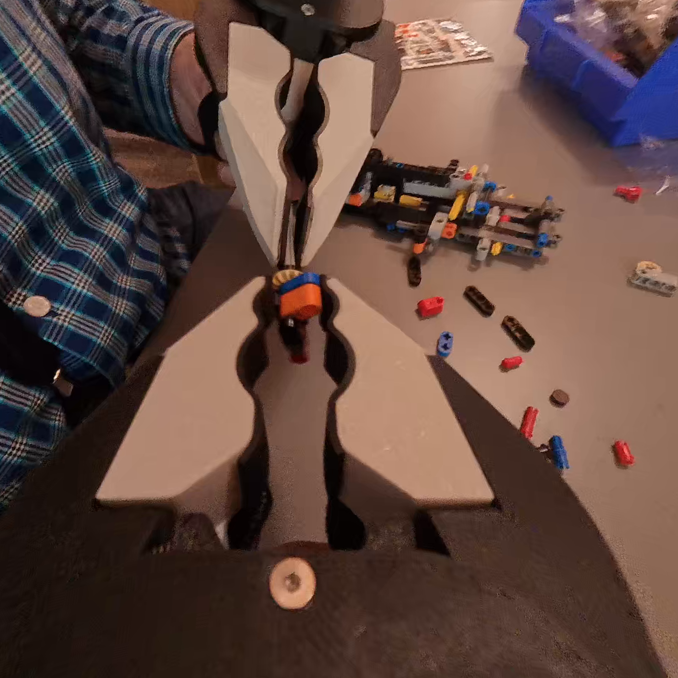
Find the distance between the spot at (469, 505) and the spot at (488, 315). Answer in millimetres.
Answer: 200
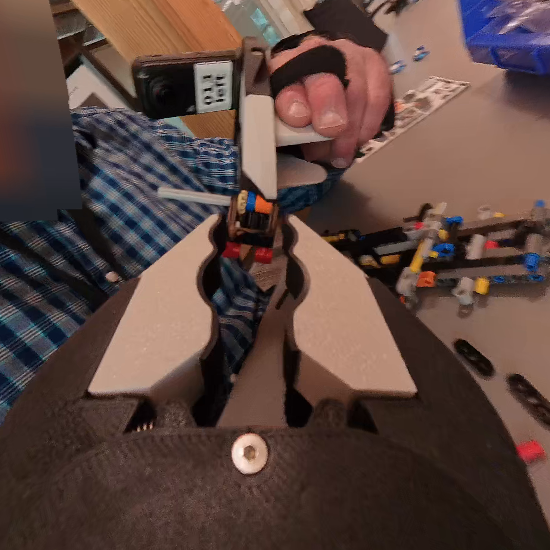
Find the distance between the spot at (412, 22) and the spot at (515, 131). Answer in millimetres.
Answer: 974
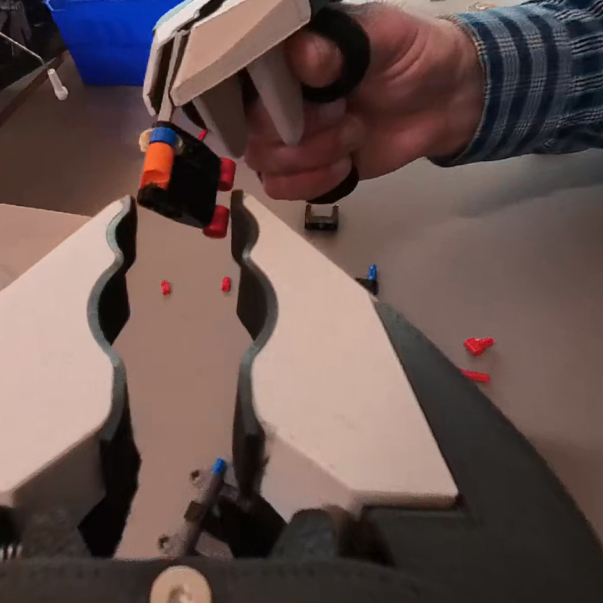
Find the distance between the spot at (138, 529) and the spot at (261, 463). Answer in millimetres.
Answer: 207
